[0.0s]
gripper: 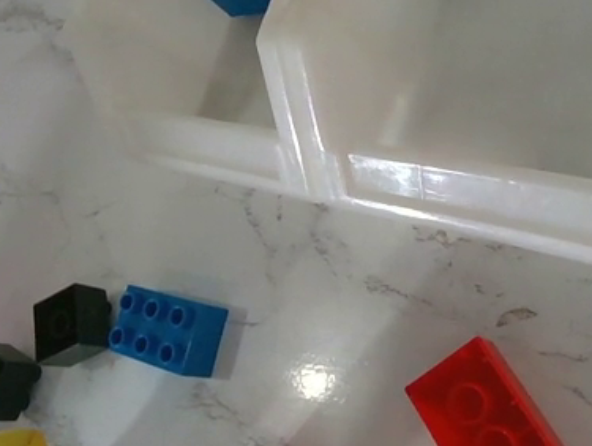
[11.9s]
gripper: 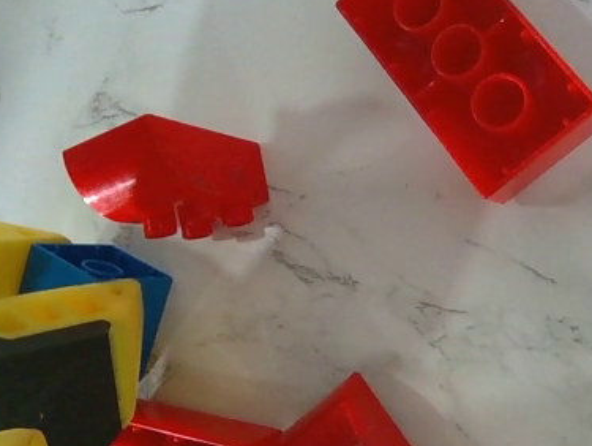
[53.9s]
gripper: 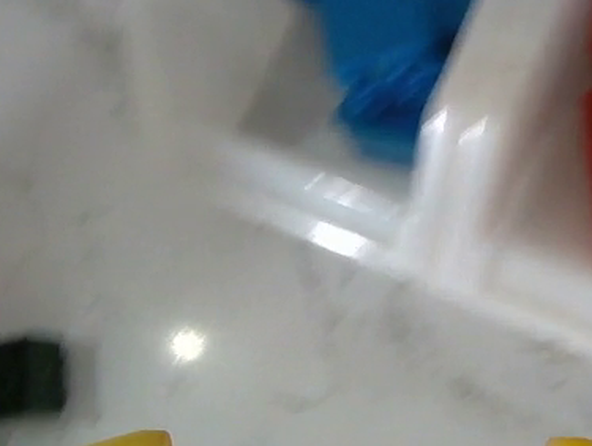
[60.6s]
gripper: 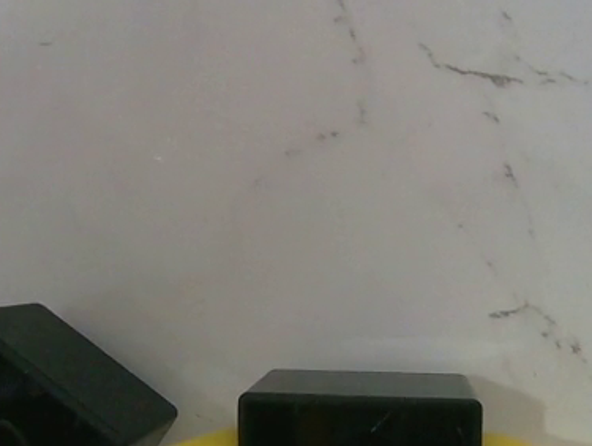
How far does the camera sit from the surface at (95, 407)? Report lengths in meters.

Around 0.091 metres.

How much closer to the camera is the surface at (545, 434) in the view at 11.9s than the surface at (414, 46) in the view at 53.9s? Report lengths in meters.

0.036 metres.

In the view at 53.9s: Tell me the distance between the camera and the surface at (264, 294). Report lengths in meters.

Around 0.248 metres.

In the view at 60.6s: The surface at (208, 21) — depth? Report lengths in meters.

Around 0.113 metres.

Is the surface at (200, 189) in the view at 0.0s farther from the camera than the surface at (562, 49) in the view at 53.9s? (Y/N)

Y.

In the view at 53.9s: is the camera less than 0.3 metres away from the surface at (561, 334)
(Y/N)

Y.

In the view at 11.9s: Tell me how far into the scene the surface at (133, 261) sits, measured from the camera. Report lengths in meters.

Around 0.206 metres.

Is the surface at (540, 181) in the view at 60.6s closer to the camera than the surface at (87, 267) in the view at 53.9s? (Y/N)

Y.

